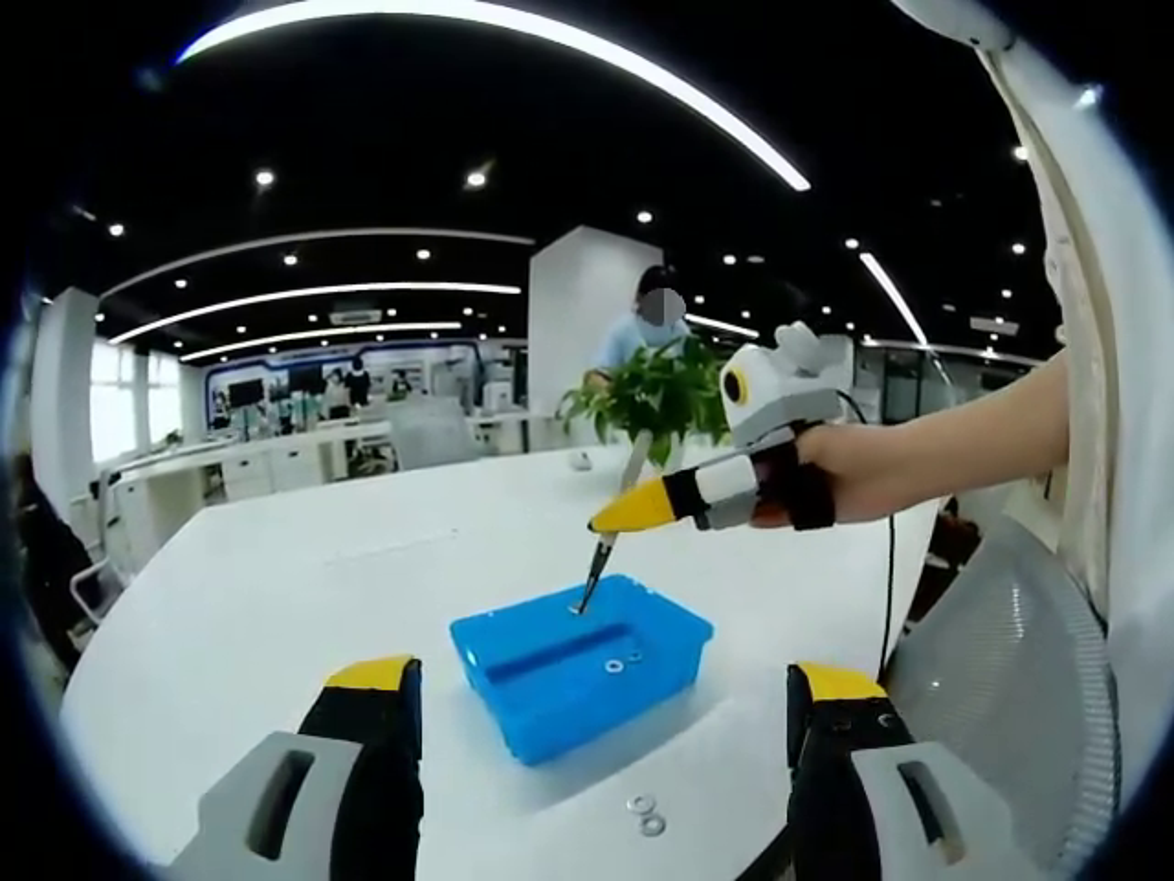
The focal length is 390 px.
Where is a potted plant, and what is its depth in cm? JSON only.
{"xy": [666, 395], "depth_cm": 74.7}
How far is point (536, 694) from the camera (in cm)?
25.9
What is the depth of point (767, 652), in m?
0.30
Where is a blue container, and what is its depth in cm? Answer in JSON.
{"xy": [560, 678], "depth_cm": 28.0}
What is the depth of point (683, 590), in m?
0.42
